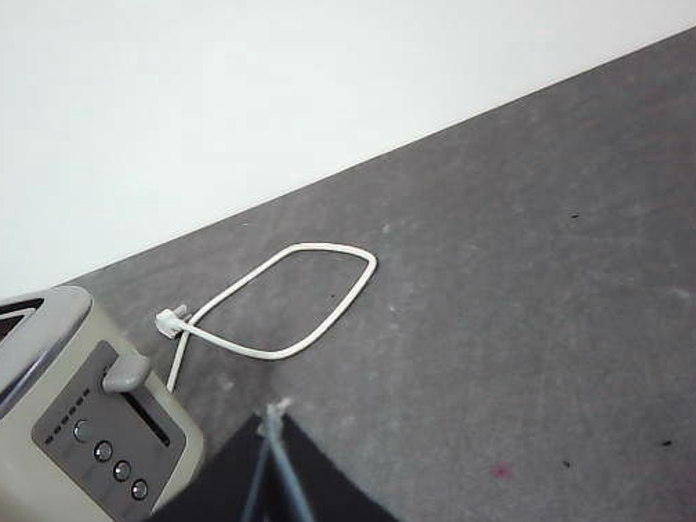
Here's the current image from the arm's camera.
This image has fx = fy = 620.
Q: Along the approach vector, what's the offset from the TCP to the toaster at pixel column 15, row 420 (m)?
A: 0.193 meters
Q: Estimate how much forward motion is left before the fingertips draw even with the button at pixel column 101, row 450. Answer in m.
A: 0.222 meters
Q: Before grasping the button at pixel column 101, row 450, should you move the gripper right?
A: no
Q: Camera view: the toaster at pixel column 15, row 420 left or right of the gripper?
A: left
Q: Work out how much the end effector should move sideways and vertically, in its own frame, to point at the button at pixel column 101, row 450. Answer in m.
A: 0.113 meters left, then 0.159 meters down
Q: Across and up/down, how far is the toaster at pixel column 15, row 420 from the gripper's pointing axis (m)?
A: 0.150 meters left, then 0.118 meters down
